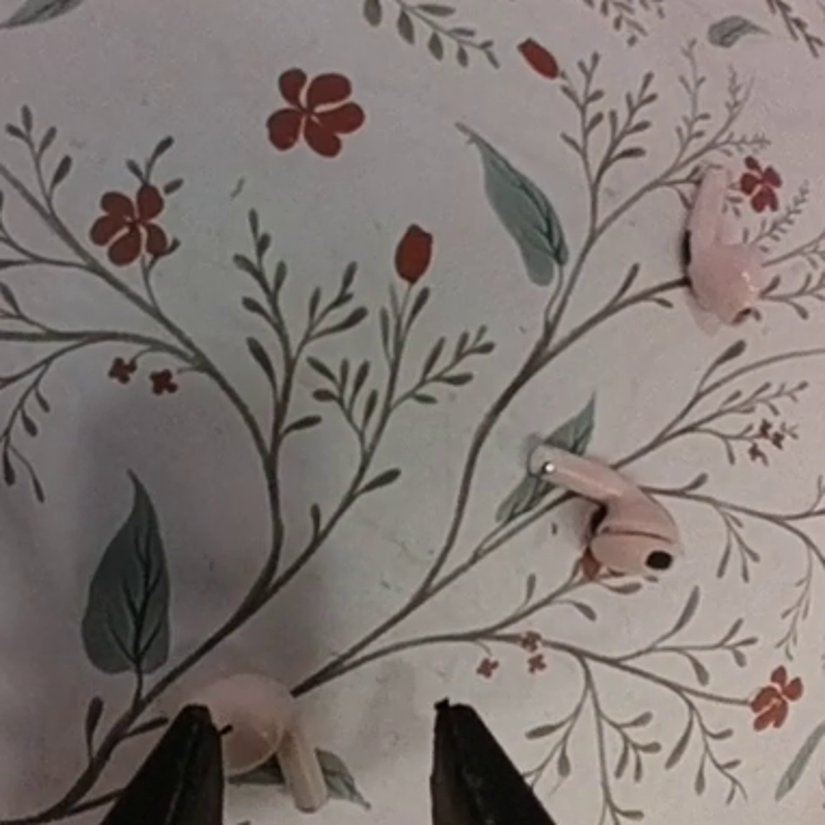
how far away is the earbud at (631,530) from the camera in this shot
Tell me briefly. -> Somewhere near 11.8 cm.
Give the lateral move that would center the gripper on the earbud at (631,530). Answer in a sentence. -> I'd say 5.3 cm to the right.
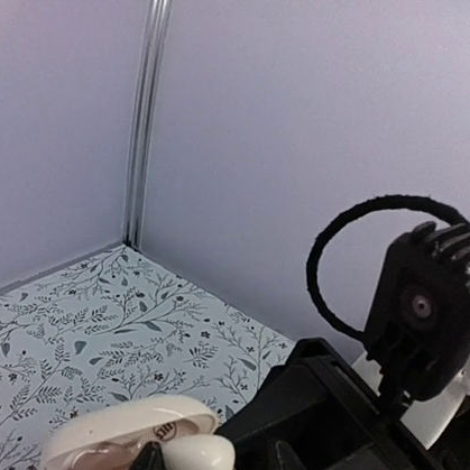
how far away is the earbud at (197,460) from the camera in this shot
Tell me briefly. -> Somewhere near 8.8 cm.
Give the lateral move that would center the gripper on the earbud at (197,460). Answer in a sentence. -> I'd say 0.5 cm to the left.
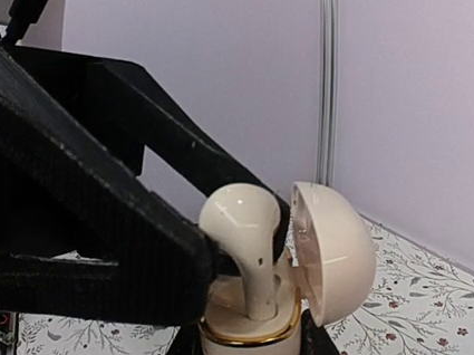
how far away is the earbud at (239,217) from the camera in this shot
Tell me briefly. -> Somewhere near 6.9 cm.
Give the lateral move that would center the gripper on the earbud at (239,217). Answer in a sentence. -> I'd say 0.3 cm to the left.
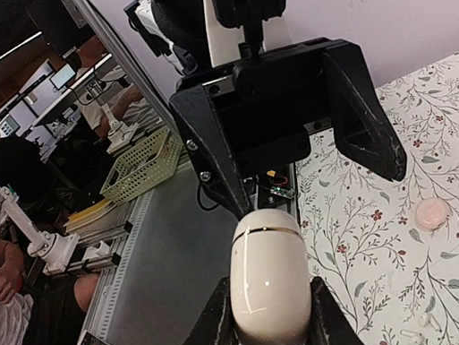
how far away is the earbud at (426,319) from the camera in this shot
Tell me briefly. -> Somewhere near 29.1 cm.
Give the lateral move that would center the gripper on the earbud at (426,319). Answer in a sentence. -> I'd say 19.3 cm to the right.
